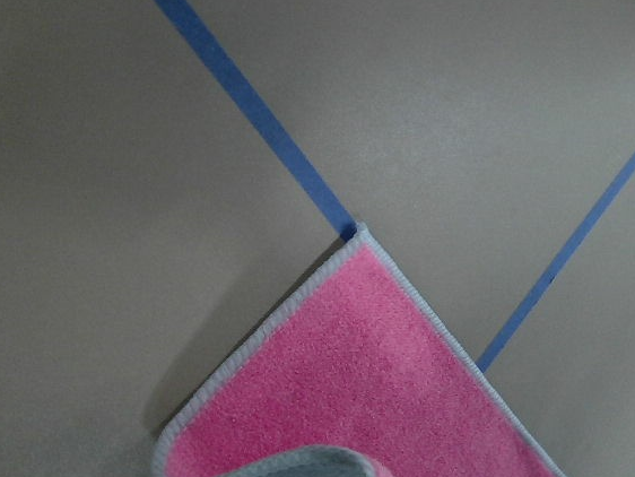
Prompt: how far away is the surface at (599, 57) from the camera in this shot
Report lengths in m.
Response: 0.314 meters

Prompt: How far is the surface at (510, 345) from me, looking through this camera? Report lengths in m.
Response: 0.310 meters

Prompt: what depth is the surface at (124, 366) at
Report lengths in m.
Response: 0.215 meters

Prompt: How much distance separates the camera from the surface at (201, 34)? Report lengths in m.
Response: 0.211 meters

Prompt: Kindly provide the distance between the surface at (9, 245) and the surface at (514, 204). Report lengths in m.
Response: 0.249 meters

Prompt: Tell me: the surface at (55, 372) or the surface at (514, 204), which is nearer the camera?
Response: the surface at (55, 372)

Prompt: What is the distance between the surface at (201, 34) and the surface at (124, 366), measured point to point? Report lengths in m.
Response: 0.137 meters

